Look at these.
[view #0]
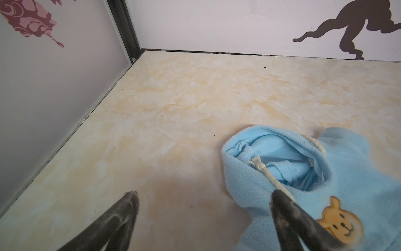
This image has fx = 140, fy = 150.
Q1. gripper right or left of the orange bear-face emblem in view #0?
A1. left

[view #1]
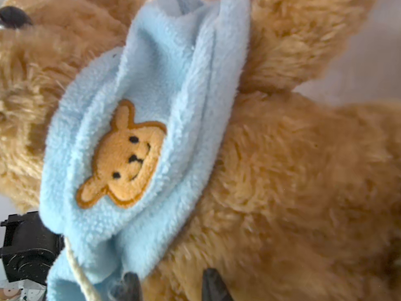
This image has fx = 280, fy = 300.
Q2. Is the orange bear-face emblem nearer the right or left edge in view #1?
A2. left

